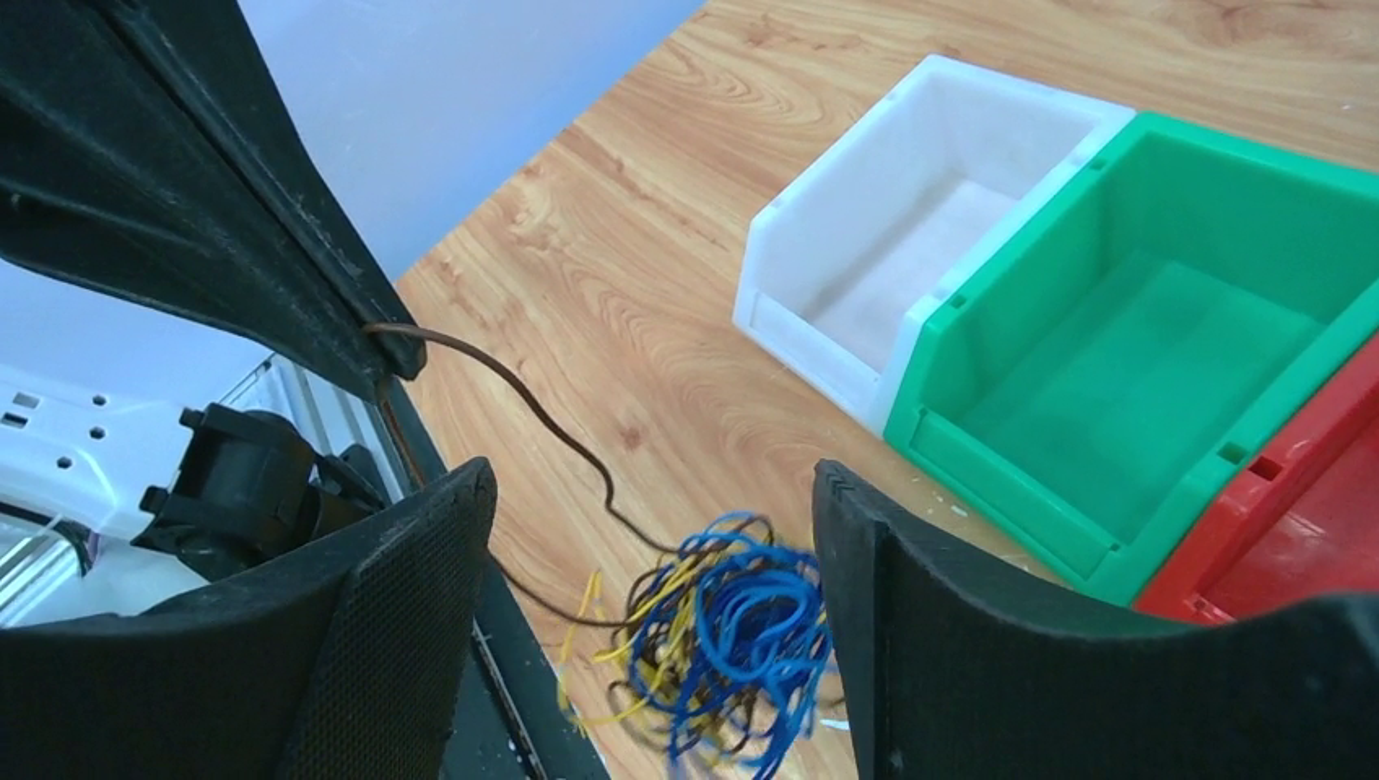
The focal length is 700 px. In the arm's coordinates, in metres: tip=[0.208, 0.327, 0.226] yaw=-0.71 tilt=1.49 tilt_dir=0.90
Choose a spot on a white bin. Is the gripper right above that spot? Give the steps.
White bin: pixel (893, 218)
Where the gripper would land: (866, 686)
Offset right in the image ≈ 0.059 m
Offset up in the image ≈ 0.266 m
Image right, in the arm's axes = (cos(yaw), sin(yaw)) = (cos(-0.71), sin(-0.71)) = (0.758, -0.652)
Image up, in the arm's axes = (-sin(yaw), cos(yaw)) = (0.652, 0.758)
Move = offset right · image right + offset up · image up = 0.059 · (0.758, -0.652) + 0.266 · (0.652, 0.758) = (0.218, 0.163) m
New position = tip + move = (0.208, 0.327) + (0.218, 0.163) = (0.426, 0.490) m
Distance to move = √(0.218² + 0.163²) = 0.272 m
Lined up (within 0.02 m)? 0.272 ≥ 0.02, so no
